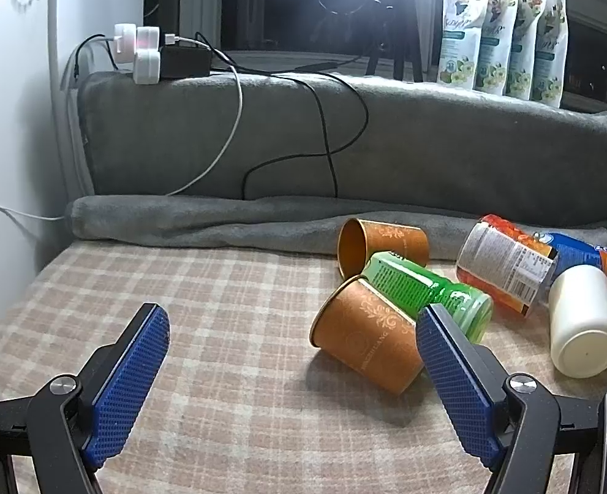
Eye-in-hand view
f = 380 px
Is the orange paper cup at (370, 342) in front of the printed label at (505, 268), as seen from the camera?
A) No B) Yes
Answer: B)
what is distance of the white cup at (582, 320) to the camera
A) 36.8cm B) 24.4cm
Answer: B)
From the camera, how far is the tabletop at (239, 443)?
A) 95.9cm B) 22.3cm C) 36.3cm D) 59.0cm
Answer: B)
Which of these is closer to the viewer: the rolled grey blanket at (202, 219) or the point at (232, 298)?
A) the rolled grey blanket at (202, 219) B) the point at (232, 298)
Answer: B)
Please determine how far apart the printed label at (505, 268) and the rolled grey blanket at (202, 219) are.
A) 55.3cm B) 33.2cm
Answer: B)
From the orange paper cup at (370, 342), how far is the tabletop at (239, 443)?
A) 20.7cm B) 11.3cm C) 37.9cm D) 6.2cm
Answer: B)
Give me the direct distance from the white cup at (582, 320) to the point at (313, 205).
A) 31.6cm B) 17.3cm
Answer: A)
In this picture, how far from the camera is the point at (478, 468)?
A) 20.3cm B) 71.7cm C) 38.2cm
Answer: A)
